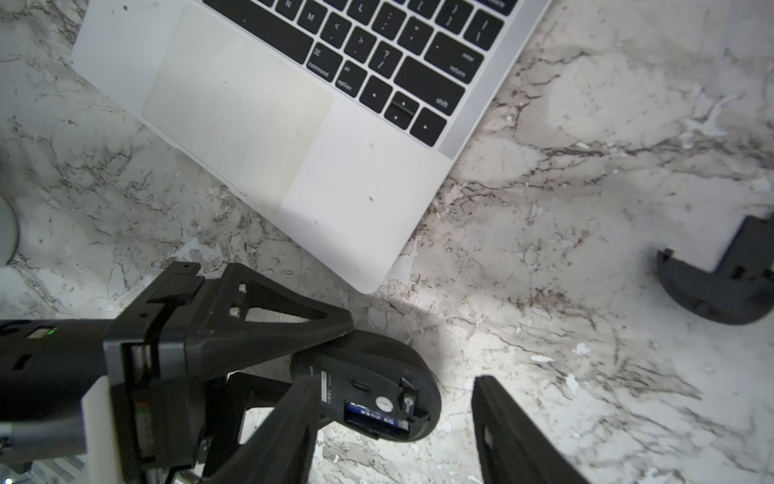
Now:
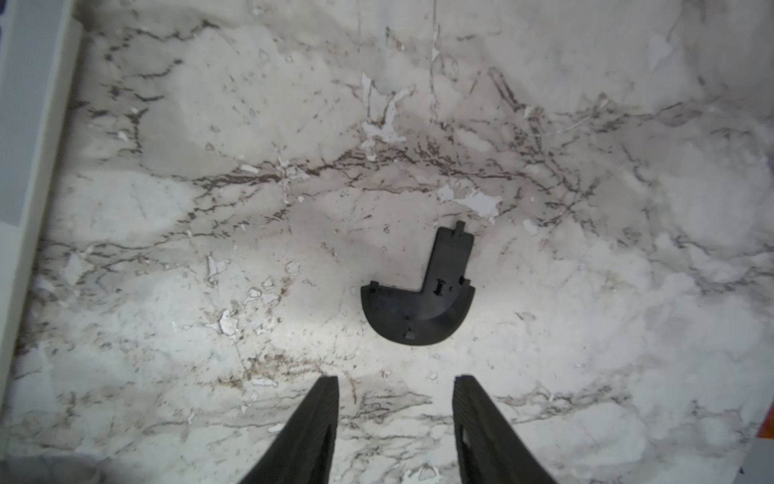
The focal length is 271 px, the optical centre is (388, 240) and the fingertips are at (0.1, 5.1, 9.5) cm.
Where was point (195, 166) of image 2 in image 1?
[546, 140]
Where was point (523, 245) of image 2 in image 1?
out of view
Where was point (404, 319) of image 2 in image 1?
[695, 292]
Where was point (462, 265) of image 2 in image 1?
[769, 258]
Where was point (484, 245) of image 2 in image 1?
out of view
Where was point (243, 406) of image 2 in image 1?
[518, 327]
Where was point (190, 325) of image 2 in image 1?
[504, 249]
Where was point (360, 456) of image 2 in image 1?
[604, 423]
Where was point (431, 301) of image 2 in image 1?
[725, 286]
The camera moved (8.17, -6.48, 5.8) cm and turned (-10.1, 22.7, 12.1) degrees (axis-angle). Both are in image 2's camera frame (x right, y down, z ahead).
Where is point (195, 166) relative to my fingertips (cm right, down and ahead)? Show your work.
In image 1: (546, 140)
Lens distortion: small
Corrected for the turn = (546, 140) rotated by (10.1, -22.7, -12.1) degrees = (405, 78)
Disparity in x = 405 - 195 = 210 px
Pixels from centre = 405 - 388 = 17 px
Depth = (focal length × move right - pixels from centre × move ahead) / disparity = (271 × 8.17 - 17 × 5.8) / 210 = (2214.07 - 98.6) / 210 = 2115.47 / 210 = 10.1 cm
Right of the camera ≈ -7.3 cm
Down from the camera ≈ -2.6 cm
From the fingertips = (right, down, depth) - fingertips = (-7.3, -2.6, 10.1) - (0.1, 5.1, 9.5) = (-7.4, -7.7, 0.6) cm
Would closing now pinch that exact spot? no
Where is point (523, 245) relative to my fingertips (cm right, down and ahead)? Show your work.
In image 1: out of view, so can't triangulate
Depth by eye ≈ 13.6 cm
Right of the camera = (x - centre x) × depth / focal length = (523 - 388) × 13.6 / 271 = 6.8 cm
Down from the camera = (y - centre y) × depth / focal length = (245 - 240) × 13.6 / 271 = 0.3 cm
From the fingertips = (right, down, depth) - fingertips = (6.8, 0.3, 13.6) - (0.1, 5.1, 9.5) = (6.7, -4.8, 4.1) cm
Would closing now pinch that exact spot? no
